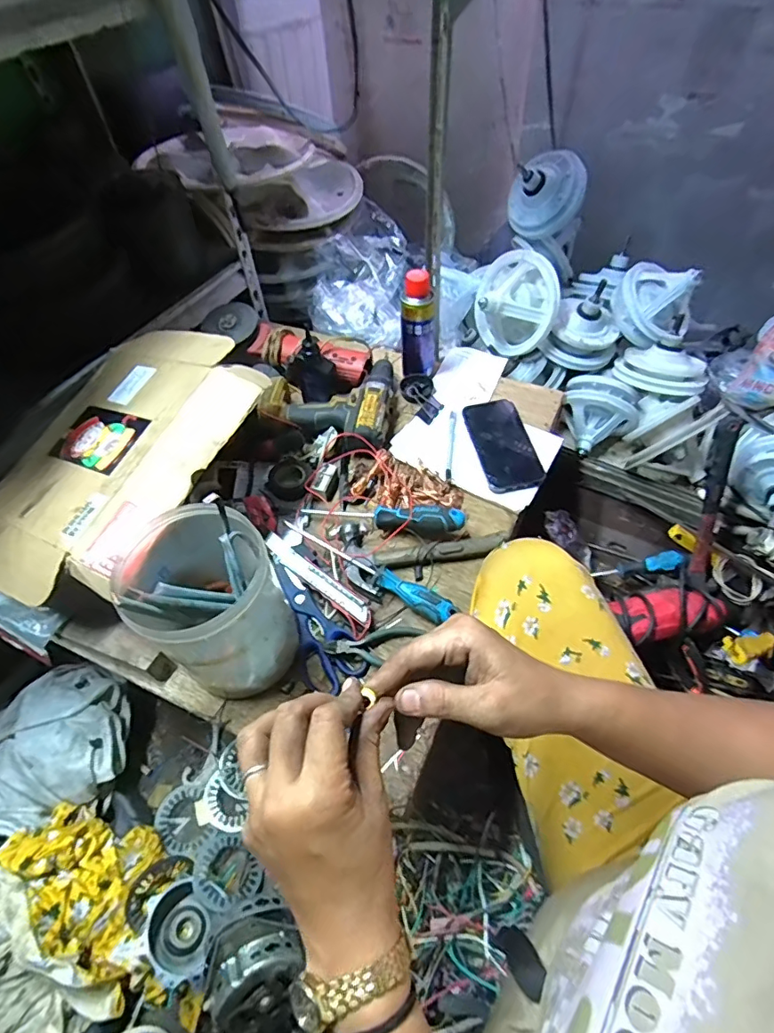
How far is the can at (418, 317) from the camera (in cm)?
79.7
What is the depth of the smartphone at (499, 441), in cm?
73.8
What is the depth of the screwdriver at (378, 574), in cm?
62.2
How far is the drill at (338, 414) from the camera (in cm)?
78.2
